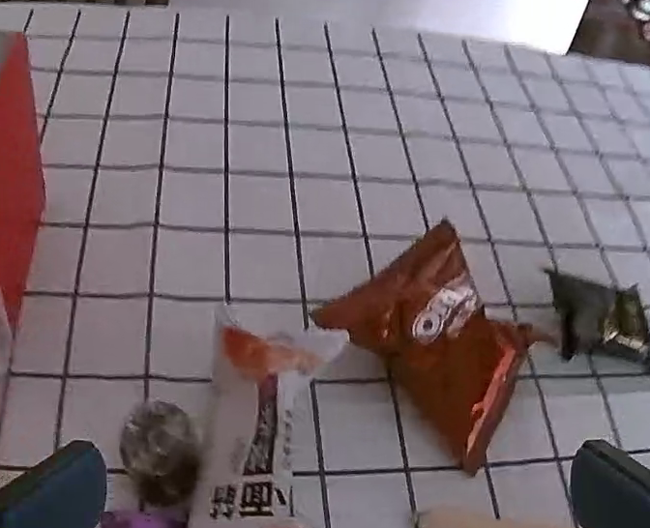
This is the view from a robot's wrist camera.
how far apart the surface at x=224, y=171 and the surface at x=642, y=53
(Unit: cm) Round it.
About 235 cm.
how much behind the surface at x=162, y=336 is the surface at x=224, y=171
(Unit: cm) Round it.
About 8 cm.
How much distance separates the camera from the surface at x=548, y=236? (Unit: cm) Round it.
About 42 cm.
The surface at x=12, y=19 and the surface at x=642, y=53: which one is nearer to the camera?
The surface at x=12, y=19.
